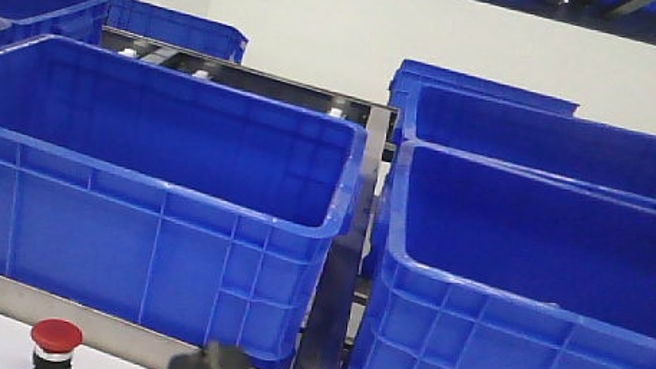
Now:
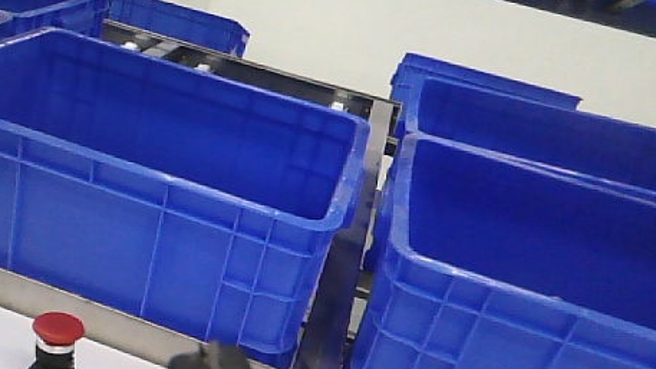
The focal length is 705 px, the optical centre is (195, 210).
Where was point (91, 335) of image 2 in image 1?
[89, 342]
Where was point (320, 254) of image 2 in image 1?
[318, 261]
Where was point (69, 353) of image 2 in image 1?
[67, 361]
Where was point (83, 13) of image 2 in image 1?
[82, 20]
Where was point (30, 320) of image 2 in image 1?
[29, 327]
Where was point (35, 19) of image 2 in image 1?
[33, 26]
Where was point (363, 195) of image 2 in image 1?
[361, 202]
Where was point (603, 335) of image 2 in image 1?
[600, 342]
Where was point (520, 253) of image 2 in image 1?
[517, 260]
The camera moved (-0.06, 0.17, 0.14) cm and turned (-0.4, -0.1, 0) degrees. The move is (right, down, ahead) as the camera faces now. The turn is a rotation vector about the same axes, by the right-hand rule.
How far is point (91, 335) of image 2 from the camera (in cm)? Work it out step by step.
In image 1: (89, 342)
Lens distortion: small
Corrected for the turn = (89, 342) rotated by (0.4, 0.1, 0) degrees = (90, 337)
Shift in y = 337 - 335 = 2 px, too small to triangulate
Depth by eye: about 66.5 cm
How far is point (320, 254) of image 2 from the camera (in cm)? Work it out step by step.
In image 1: (318, 261)
Lens distortion: small
Corrected for the turn = (318, 261) rotated by (0.4, 0.1, 0) degrees = (319, 256)
Shift in y = 256 - 254 = 2 px, too small to triangulate
Depth by eye: about 59.7 cm
